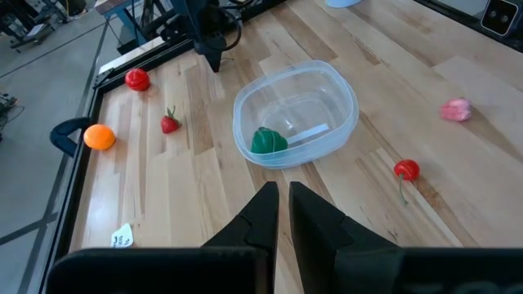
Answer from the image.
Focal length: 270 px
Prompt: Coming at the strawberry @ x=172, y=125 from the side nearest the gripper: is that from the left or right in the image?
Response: right

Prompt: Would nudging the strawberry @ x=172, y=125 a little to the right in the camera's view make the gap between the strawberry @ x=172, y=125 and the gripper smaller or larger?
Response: smaller

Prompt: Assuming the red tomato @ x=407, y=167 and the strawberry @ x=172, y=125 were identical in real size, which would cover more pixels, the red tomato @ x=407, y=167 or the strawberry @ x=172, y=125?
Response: the red tomato

